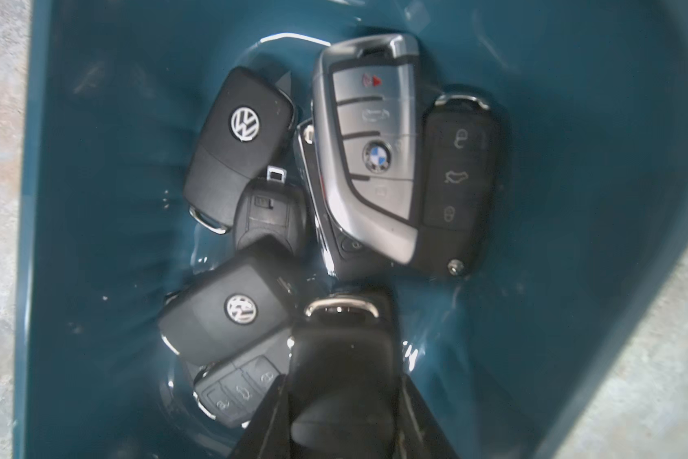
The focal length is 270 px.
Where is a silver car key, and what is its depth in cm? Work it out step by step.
Pixel: (364, 80)
Opposite edges: (318, 151), (420, 148)
Span in the image = √((420 - 318)² + (151 - 148)²) = 102 px
Real span ≈ 3.8 cm
Distance = focal length × real span / span in the image = 270 × 3.8 / 102 = 10.1 cm
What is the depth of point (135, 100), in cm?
9.8
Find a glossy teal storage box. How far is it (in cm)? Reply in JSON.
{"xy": [592, 52], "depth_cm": 6.8}
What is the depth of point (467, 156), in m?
0.108
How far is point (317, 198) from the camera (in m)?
0.116
